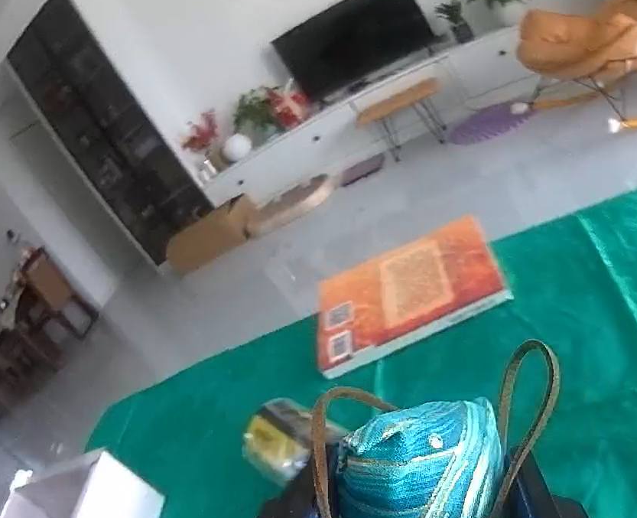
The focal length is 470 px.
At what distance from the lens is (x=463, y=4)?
7.656 feet

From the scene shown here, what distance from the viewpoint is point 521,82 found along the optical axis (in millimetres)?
2330

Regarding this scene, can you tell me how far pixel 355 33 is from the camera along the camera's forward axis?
2.56m

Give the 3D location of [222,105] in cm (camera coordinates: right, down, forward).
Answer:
(-66.5, -102.1, 299.9)

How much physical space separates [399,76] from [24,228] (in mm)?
3435

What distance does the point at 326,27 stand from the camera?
258.0cm

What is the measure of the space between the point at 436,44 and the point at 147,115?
1879mm

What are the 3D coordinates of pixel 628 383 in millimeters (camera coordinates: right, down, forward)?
(214, 82, 269)

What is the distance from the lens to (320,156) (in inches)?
112.24

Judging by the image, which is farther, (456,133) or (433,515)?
(456,133)

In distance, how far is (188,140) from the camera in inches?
122.45

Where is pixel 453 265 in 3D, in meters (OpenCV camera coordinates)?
(0.137, 0.005, 0.471)

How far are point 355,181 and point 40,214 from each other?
2.98m

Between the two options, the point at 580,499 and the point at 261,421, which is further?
the point at 261,421

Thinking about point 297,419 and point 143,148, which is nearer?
point 297,419

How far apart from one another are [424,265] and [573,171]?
1354 millimetres

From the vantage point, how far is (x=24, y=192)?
370.5cm

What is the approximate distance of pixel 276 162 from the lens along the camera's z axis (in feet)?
9.66

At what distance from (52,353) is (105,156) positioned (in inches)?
73.20

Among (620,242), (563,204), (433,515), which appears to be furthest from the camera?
(563,204)

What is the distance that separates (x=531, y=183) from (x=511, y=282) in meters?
1.38

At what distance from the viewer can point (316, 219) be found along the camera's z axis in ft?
8.30

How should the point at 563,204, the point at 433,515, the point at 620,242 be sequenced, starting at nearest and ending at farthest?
the point at 433,515, the point at 620,242, the point at 563,204
